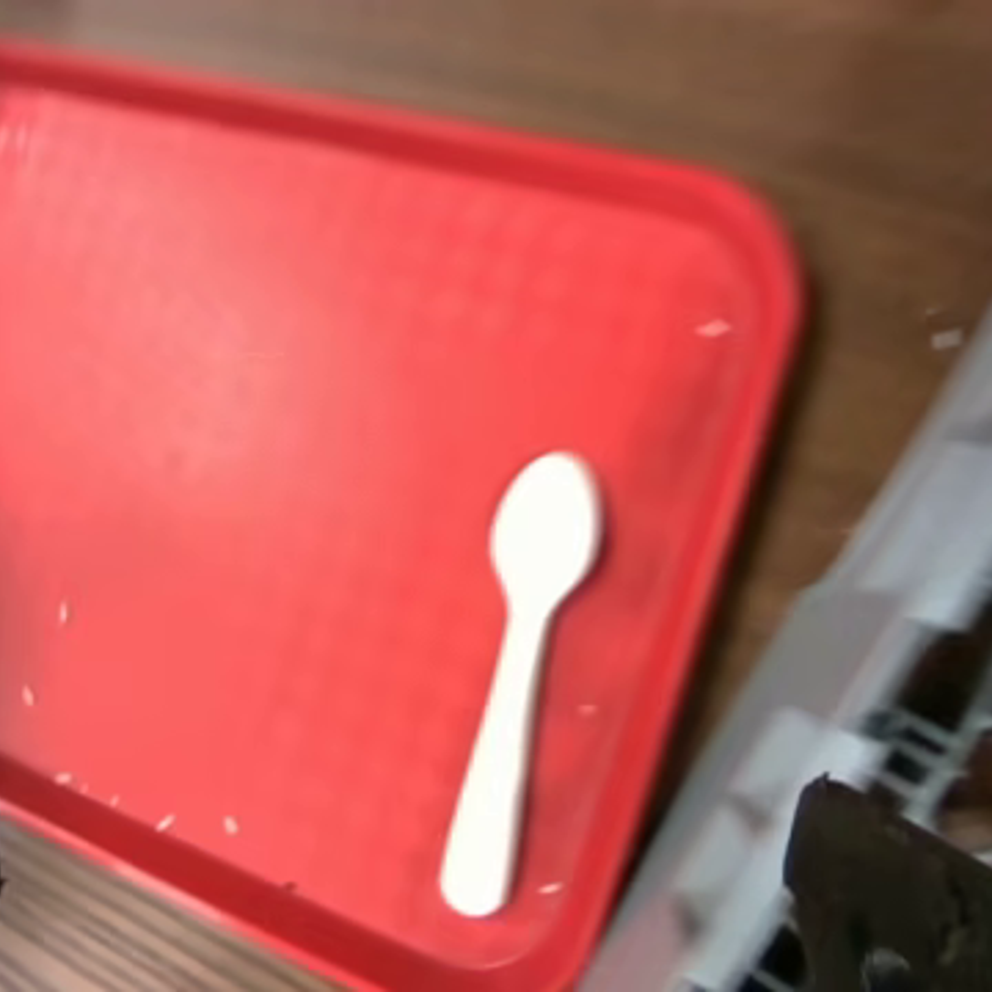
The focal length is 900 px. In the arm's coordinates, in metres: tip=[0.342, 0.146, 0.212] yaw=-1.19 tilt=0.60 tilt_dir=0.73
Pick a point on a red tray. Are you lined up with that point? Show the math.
Red tray: pixel (205, 387)
Going straight down, the gripper lands at: (537, 675)
Gap right in the picture ≈ -0.128 m
Gap up in the picture ≈ 0.108 m
Picture right, in the arm's axes = (cos(yaw), sin(yaw)) = (cos(-1.19), sin(-1.19)) = (0.372, -0.928)
Picture up, in the arm's axes = (-sin(yaw), cos(yaw)) = (0.928, 0.372)
Move = gap right · picture right + gap up · picture up = -0.128 · (0.372, -0.928) + 0.108 · (0.928, 0.372) = (0.053, 0.159) m
New position = tip + move = (0.342, 0.146) + (0.053, 0.159) = (0.395, 0.305) m
Distance to move = √(0.053² + 0.159²) = 0.168 m
Lined up (within 0.02 m)? 0.168 ≥ 0.02, so no
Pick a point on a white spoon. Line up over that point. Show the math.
White spoon: pixel (522, 676)
Going straight down, the gripper lands at: (537, 675)
Gap right in the picture ≈ -0.005 m
Gap up in the picture ≈ 0.000 m
Picture right, in the arm's axes = (cos(yaw), sin(yaw)) = (cos(-1.19), sin(-1.19)) = (0.372, -0.928)
Picture up, in the arm's axes = (-sin(yaw), cos(yaw)) = (0.928, 0.372)
Move = gap right · picture right + gap up · picture up = -0.005 · (0.372, -0.928) + 0.000 · (0.928, 0.372) = (-0.002, 0.005) m
New position = tip + move = (0.342, 0.146) + (-0.002, 0.005) = (0.340, 0.151) m
Distance to move = √((-0.002)² + 0.005²) = 0.005 m
Lined up already (within 0.02 m)? 0.005 < 0.02, so yes
